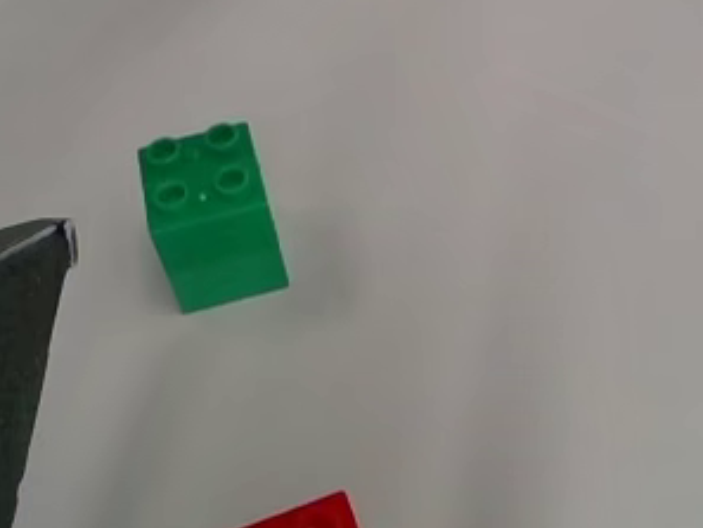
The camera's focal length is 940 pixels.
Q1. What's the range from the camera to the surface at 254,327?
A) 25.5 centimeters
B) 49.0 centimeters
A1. A

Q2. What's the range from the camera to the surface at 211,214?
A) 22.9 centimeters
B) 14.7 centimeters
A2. A

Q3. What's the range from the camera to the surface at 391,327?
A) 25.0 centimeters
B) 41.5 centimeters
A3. A

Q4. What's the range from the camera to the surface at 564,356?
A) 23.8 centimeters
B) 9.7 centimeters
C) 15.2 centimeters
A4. A

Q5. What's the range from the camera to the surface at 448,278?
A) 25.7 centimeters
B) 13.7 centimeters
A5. A

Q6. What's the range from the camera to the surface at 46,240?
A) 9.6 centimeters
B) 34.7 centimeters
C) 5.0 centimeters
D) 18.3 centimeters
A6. A

